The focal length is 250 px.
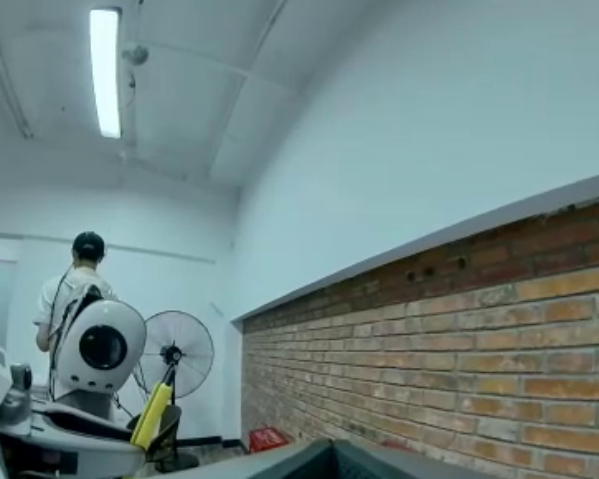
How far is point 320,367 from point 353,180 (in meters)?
0.877

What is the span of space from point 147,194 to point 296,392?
272.8cm

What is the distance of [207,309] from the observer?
2619 millimetres

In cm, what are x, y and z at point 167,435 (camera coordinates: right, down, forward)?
(-92.9, 119.4, 123.1)

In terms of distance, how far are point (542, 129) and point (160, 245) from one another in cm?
305.6

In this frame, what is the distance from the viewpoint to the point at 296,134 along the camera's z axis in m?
1.860

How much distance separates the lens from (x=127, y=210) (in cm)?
266.2

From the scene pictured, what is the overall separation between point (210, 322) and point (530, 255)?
9.062 feet

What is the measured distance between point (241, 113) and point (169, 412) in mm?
2501

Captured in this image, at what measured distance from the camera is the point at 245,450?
1.919m

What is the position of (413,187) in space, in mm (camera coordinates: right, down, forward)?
(325, -165, 700)

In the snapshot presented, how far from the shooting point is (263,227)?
2.032 metres

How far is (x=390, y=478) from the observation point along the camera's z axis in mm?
53

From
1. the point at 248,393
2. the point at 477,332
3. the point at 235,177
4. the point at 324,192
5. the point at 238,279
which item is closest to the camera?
the point at 477,332

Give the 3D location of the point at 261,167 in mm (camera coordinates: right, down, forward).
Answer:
(-385, -729, 2610)

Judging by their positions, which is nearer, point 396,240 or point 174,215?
point 396,240

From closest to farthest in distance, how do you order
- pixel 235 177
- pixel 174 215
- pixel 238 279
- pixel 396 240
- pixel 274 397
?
1. pixel 396 240
2. pixel 274 397
3. pixel 238 279
4. pixel 174 215
5. pixel 235 177

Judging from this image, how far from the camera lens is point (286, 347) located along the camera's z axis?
1511mm

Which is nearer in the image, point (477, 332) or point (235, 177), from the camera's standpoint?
point (477, 332)

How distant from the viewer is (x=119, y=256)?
2459mm

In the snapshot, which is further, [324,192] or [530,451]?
[324,192]

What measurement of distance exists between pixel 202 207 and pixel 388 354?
281.5 centimetres

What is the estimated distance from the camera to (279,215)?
1.716 meters
